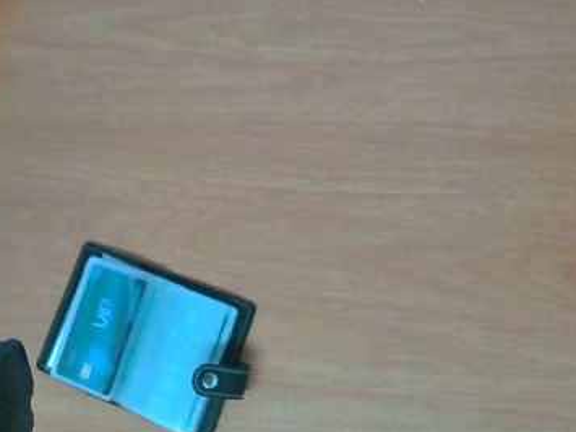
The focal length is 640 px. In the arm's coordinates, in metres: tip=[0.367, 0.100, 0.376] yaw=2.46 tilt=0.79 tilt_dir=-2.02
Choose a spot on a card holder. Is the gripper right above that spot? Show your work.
Card holder: pixel (145, 336)
Where the gripper would land: (446, 360)
Error right in the picture ~ -0.220 m
Error up in the picture ~ 0.015 m
Picture right, in the arm's axes = (cos(yaw), sin(yaw)) = (cos(2.46), sin(2.46)) = (-0.777, 0.630)
Picture up, in the arm's axes = (-sin(yaw), cos(yaw)) = (-0.630, -0.777)
Move = error right * picture right + error up * picture up = -0.220 * (-0.777, 0.630) + 0.015 * (-0.630, -0.777) = (0.161, -0.150) m
Target = tip + move = (0.367, 0.100) + (0.161, -0.150) = (0.528, -0.050) m
Length of the move = sqrt(0.161**2 + (-0.150)**2) = 0.220 m
Lined up (within 0.02 m)? 0.220 >= 0.02, so no
